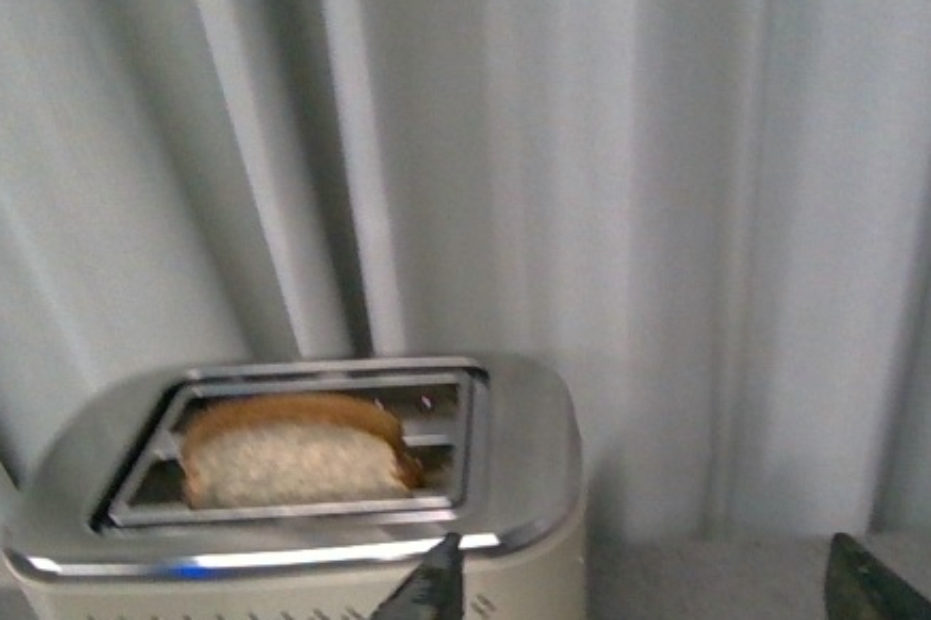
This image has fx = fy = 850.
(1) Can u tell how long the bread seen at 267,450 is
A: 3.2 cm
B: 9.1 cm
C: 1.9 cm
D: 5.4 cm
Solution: B
